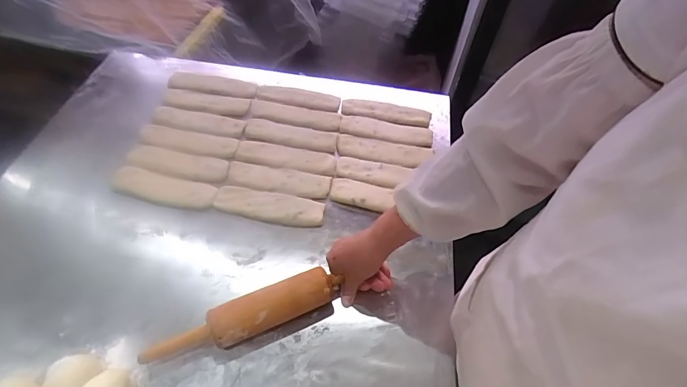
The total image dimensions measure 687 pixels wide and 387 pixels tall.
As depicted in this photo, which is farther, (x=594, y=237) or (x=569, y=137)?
(x=569, y=137)

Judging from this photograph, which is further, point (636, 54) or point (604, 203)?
point (636, 54)

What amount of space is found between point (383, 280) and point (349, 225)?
11.5cm

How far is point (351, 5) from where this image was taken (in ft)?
3.338

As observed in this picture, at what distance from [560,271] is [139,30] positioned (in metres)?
1.104

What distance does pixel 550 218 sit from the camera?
0.250m

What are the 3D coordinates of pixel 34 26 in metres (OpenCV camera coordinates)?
(-0.746, -0.404, 0.896)

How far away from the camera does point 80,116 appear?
0.817 meters

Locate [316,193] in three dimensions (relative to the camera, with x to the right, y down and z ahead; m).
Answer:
(-0.048, 0.000, 0.657)

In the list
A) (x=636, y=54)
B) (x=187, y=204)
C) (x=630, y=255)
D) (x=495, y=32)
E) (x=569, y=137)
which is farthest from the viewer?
(x=495, y=32)

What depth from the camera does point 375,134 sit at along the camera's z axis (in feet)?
2.421

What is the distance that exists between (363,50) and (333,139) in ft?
2.034

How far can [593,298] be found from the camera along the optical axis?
0.199 m

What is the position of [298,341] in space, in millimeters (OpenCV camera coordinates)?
(-63, 207, 519)

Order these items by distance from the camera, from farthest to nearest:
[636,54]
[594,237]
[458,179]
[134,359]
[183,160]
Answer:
1. [183,160]
2. [134,359]
3. [458,179]
4. [636,54]
5. [594,237]

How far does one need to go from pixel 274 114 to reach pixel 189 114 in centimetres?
17.0

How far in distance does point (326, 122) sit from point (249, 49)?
441 millimetres

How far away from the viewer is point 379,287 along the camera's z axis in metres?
0.557

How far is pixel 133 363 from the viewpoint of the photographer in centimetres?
49.6

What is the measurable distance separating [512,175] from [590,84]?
0.339 feet

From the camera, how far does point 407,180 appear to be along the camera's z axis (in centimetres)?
68.0

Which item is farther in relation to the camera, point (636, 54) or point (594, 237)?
point (636, 54)

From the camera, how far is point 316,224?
2.046ft
